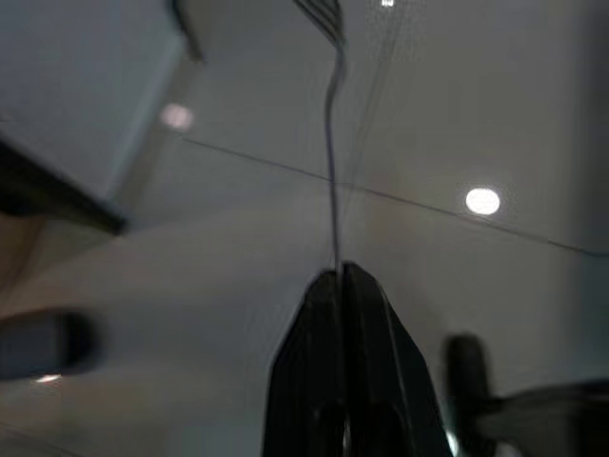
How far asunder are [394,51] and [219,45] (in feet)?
1.265

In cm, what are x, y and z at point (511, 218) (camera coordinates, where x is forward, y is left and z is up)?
(72.2, -38.2, 1.8)

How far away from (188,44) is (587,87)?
857 millimetres

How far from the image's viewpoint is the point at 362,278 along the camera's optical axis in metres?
0.093

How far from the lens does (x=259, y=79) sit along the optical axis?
83.2cm

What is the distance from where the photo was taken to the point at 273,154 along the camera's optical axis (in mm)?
774

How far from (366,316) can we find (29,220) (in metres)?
0.932

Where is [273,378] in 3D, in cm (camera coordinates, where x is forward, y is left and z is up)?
(7.5, 0.6, -2.9)

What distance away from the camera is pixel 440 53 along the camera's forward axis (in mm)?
842

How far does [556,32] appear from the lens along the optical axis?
86.7 cm

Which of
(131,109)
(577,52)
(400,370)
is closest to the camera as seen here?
(400,370)

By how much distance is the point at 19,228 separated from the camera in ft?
2.631

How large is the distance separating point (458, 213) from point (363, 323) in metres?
0.689

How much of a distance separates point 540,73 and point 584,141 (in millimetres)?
175

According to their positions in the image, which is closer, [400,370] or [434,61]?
[400,370]

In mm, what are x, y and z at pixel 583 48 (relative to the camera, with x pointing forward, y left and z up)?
(856, -614, 400)

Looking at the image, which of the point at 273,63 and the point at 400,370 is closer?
the point at 400,370

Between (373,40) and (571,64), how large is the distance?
43.7 cm

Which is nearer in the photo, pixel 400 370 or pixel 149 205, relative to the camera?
pixel 400 370

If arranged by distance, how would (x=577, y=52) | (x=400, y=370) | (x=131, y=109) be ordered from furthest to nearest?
1. (x=577, y=52)
2. (x=131, y=109)
3. (x=400, y=370)

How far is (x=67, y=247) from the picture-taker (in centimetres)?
78.7

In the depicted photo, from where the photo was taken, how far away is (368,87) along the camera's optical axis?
2.656ft

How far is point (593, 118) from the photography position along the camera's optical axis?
2.681 ft
